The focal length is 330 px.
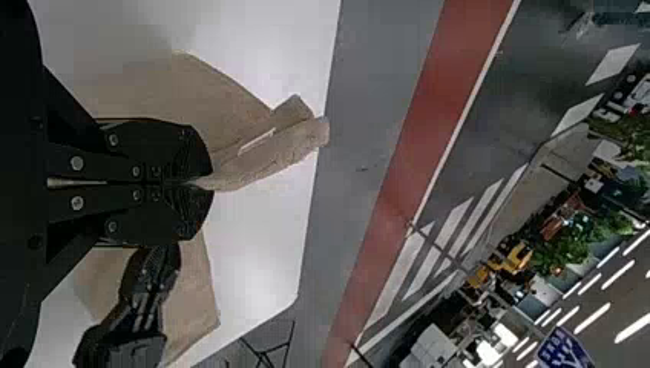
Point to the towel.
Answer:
(264,157)

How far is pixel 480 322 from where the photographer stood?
10247 millimetres

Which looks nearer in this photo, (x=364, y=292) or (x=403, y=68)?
(x=403, y=68)

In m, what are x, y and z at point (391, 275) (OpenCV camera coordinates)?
(0.884, 1.233, 4.413)

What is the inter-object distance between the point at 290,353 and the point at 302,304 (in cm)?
98.1

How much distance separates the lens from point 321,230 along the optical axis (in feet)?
8.071

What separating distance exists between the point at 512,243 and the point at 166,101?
9948 millimetres

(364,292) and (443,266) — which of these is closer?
(364,292)

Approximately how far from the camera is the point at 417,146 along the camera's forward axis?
2.693 m

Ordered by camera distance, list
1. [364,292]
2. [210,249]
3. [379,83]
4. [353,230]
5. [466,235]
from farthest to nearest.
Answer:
[466,235], [364,292], [353,230], [379,83], [210,249]

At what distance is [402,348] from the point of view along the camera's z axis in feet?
28.644

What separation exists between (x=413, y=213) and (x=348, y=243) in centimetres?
99.7

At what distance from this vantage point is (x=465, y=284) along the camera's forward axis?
8793mm

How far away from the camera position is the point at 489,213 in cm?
621.2

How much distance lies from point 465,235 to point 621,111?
4.694 metres

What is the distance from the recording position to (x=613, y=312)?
6931 mm

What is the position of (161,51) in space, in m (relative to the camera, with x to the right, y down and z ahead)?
(-0.170, -0.137, 0.343)

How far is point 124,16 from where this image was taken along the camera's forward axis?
30.2 centimetres
